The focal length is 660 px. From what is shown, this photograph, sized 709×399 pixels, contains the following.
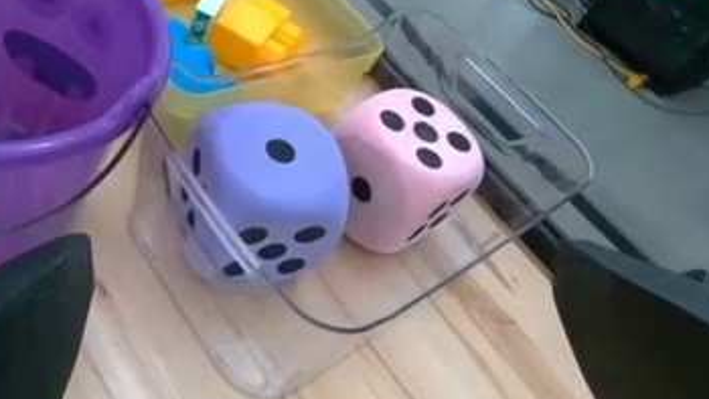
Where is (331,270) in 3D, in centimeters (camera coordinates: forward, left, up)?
(43.1, 1.7, -4.5)

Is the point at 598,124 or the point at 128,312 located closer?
the point at 128,312

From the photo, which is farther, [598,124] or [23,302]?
[598,124]

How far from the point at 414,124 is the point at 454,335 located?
0.139 metres

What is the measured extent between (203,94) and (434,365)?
0.218m

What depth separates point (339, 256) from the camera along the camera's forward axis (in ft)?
1.448

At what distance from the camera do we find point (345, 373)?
1.283ft

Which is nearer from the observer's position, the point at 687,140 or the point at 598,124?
the point at 598,124

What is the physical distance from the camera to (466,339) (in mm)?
447

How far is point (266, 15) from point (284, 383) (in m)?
0.287

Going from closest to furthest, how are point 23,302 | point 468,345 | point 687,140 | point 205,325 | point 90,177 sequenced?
1. point 23,302
2. point 90,177
3. point 205,325
4. point 468,345
5. point 687,140

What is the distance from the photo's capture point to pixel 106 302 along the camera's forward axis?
351mm

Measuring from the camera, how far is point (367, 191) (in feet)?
1.363

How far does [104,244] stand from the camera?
0.371m

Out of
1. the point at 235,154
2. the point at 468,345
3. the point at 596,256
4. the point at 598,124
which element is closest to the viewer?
the point at 596,256

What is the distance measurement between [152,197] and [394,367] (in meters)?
0.177

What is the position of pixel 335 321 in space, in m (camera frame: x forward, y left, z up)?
(0.408, 0.013, -0.073)

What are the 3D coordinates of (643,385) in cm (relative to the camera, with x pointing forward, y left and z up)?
(9.4, -3.7, -2.4)

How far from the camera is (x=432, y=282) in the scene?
462 mm

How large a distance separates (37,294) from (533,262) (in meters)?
0.473

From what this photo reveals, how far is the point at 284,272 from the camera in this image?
382 mm

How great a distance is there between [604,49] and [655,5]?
9.74 inches

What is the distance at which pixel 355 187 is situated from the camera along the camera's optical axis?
1.380 ft
